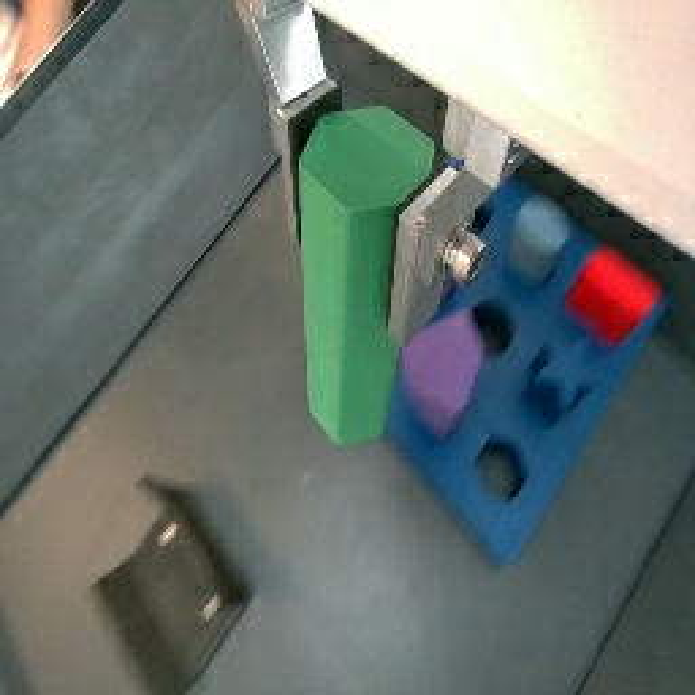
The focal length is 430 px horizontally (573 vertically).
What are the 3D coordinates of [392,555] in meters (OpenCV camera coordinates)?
(0.051, 0.151, 0.410)

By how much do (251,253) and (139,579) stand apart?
0.299 m

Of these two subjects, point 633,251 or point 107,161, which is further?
point 107,161

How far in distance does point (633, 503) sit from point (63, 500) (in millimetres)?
598

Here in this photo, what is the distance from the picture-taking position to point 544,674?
0.365 metres

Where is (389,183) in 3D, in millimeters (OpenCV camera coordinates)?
(14, -34, 116)

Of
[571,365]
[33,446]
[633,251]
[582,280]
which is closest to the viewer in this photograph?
[571,365]

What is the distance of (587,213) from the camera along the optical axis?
406 mm

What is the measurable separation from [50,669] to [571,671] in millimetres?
511

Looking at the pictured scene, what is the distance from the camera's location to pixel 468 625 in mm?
384

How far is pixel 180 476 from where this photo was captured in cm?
46.8

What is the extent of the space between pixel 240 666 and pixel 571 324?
398 millimetres

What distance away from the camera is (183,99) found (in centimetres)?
49.7

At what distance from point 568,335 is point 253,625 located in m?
0.365

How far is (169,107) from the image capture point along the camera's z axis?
0.493 metres

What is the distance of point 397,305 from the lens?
12.6 cm

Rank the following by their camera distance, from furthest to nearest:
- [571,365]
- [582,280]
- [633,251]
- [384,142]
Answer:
[633,251] → [582,280] → [571,365] → [384,142]

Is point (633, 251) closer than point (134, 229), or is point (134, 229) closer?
point (633, 251)

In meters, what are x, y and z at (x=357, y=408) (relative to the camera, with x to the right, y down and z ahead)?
(0.007, 0.018, 0.168)

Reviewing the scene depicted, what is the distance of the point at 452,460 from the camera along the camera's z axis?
1.229ft

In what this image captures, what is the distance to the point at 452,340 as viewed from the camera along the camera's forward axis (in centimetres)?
29.8

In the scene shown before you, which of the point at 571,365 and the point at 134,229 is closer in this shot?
the point at 571,365

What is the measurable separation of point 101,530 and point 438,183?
19.59 inches
